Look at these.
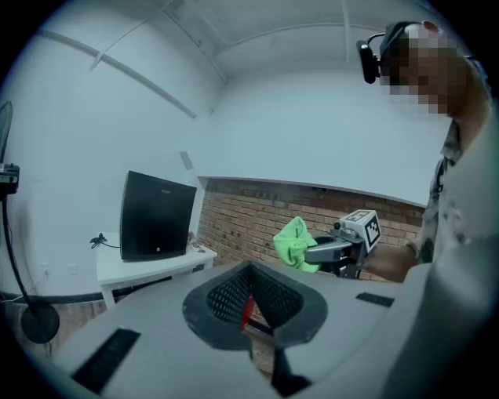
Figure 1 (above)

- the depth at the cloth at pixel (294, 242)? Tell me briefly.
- Estimated at 20.3 cm.
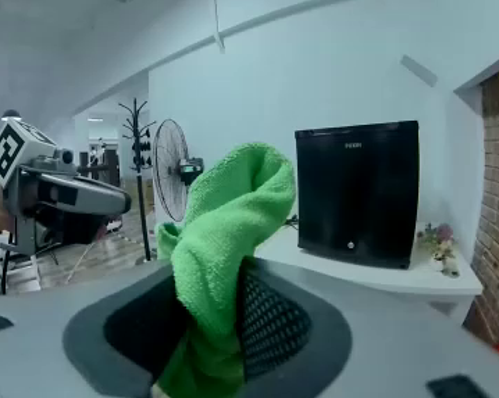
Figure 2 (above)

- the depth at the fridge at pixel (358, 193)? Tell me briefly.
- Maybe 70.8 cm.
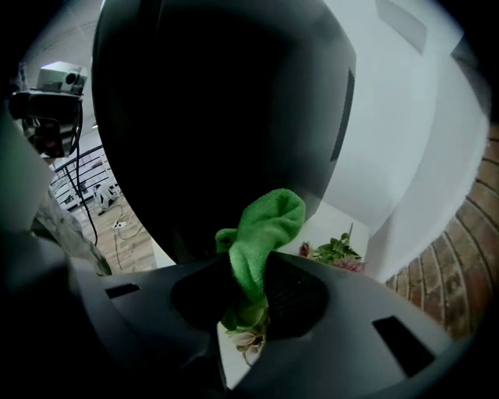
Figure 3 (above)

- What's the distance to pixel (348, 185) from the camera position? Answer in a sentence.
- It's about 45.3 cm away.
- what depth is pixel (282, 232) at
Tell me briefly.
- Depth: 9.8 cm.
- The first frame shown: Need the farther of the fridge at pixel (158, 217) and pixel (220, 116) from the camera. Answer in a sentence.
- Pixel (220, 116) sits farther back.
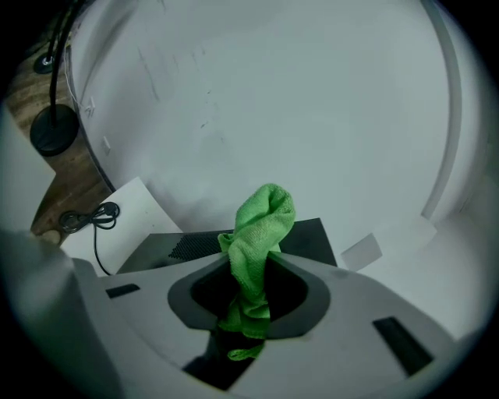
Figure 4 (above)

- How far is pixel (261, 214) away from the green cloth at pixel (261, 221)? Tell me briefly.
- 0.9 cm or so.
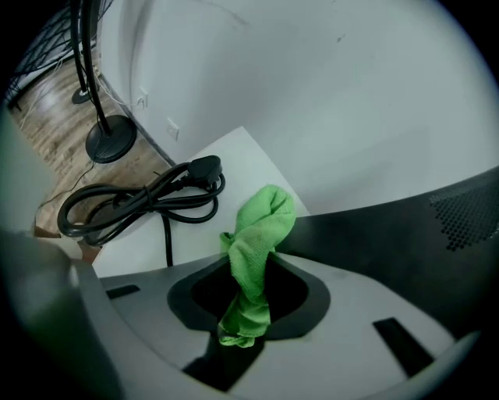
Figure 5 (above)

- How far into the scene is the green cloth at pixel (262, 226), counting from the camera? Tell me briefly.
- Looks like 10.7 cm.
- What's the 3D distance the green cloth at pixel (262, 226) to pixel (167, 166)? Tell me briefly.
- approx 95.7 cm
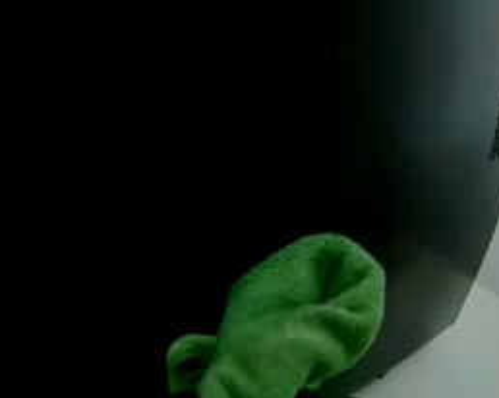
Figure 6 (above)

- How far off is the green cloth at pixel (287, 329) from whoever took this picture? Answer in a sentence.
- I'd say 9.1 cm.
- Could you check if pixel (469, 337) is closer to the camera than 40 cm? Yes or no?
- Yes
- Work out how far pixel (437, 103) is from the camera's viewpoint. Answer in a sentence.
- It's roughly 12.6 cm from the lens.
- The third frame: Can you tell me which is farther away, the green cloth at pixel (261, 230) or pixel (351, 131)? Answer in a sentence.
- Pixel (351, 131) is further away.
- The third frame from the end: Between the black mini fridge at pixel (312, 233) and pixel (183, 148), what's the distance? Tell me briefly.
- Just about 43.3 cm.
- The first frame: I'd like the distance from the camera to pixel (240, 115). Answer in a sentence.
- The depth is 116.8 cm.
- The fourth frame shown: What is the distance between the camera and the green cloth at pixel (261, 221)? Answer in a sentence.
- That's 10.9 cm.
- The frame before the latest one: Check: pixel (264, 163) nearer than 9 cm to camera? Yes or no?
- No
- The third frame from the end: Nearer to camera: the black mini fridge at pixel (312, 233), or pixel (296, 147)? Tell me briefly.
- Looks like the black mini fridge at pixel (312, 233).
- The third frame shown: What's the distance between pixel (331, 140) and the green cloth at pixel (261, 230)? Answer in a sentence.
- I get 20.9 cm.
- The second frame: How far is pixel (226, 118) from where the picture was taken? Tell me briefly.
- 157.2 cm.
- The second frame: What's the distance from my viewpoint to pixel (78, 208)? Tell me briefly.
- Depth: 18.0 cm.
